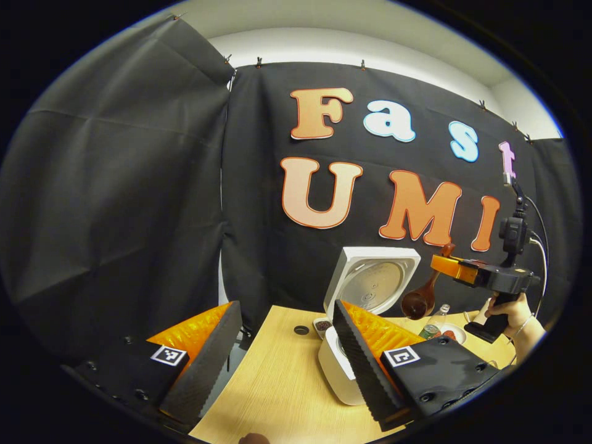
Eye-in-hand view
If you measured straight from the spot at <254, 259> to the spot at <219, 271> with a ruler, what would you get (inches)?
8.0
Looking at this photo, is the spot at <238, 254> farther from the camera than the spot at <206, 269>?
yes
What's the z-distance of the spot at <161, 250> from the camera (inches)?
21.2
